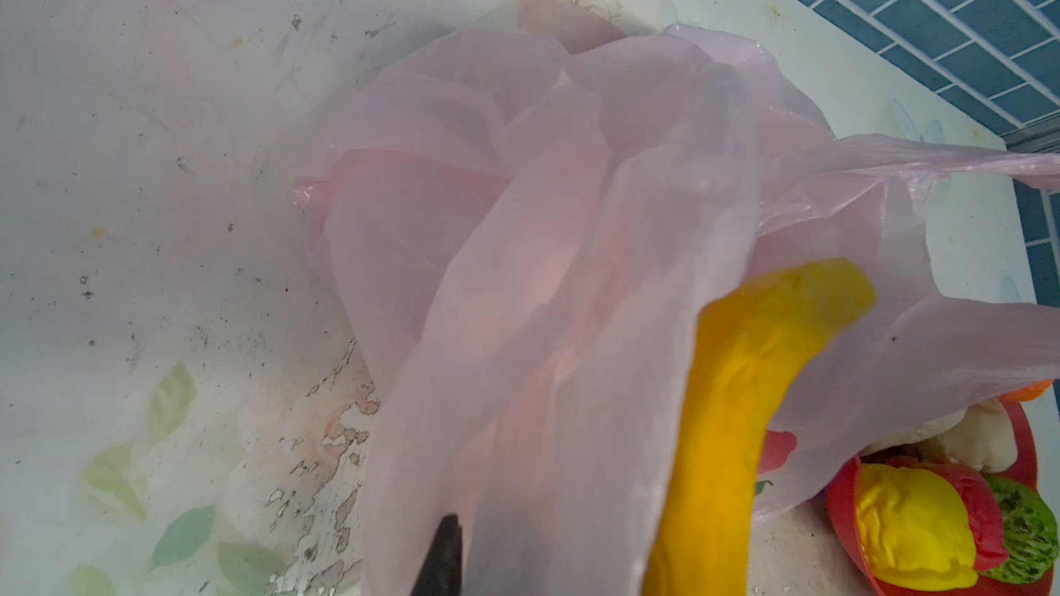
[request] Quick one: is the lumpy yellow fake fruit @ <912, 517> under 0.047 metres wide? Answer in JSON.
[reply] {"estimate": false}
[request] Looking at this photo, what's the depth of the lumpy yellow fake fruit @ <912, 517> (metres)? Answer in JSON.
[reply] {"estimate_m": 0.258}
